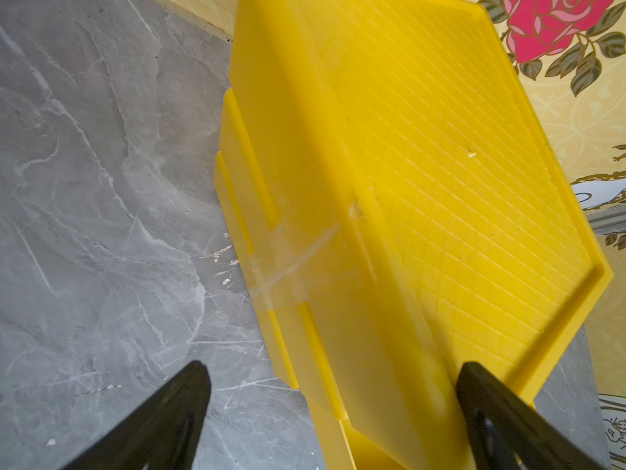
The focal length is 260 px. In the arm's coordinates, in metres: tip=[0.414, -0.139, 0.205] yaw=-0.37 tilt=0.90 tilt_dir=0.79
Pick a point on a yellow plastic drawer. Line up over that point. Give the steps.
Yellow plastic drawer: at (419, 253)
Going straight down, the gripper lands at: (239, 342)
Gap right in the picture ≈ 0.033 m
Gap up in the picture ≈ 0.042 m
Picture right, in the arm's axes = (cos(yaw), sin(yaw)) = (cos(-0.37), sin(-0.37)) = (0.932, -0.362)
Picture up, in the arm's axes = (-sin(yaw), cos(yaw)) = (0.362, 0.932)
Move = gap right × picture right + gap up × picture up = 0.033 × (0.932, -0.362) + 0.042 × (0.362, 0.932) = (0.046, 0.027) m
New position = tip + move = (0.414, -0.139) + (0.046, 0.027) = (0.460, -0.112) m
Length of the move = √(0.046² + 0.027²) = 0.053 m
Lined up before moving (within 0.02 m)? 0.053 ≥ 0.02, so no
